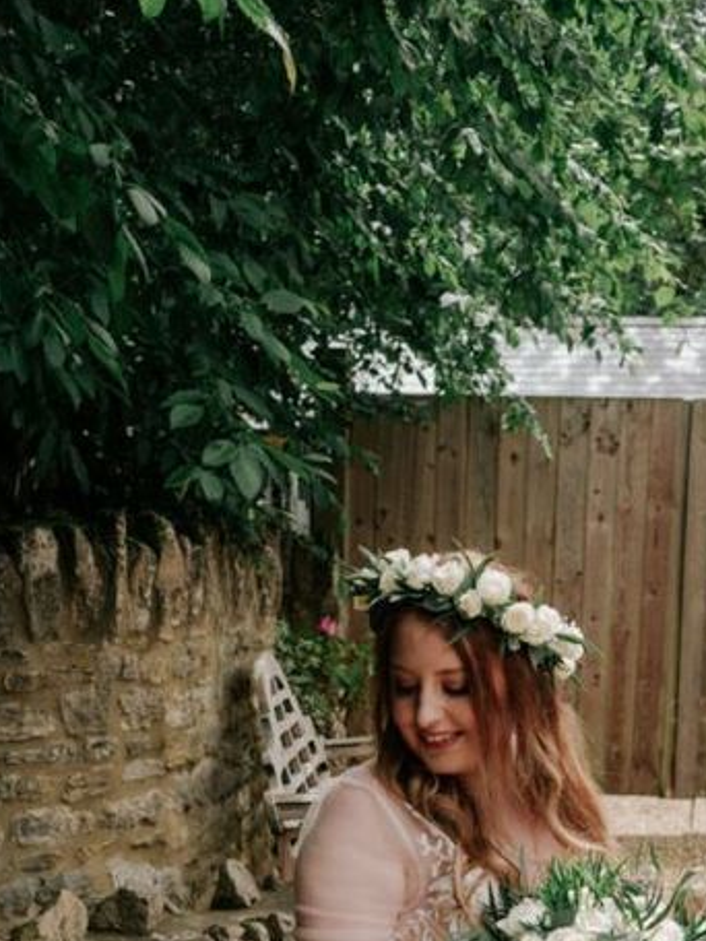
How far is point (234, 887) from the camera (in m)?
3.773
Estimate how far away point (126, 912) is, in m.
3.287
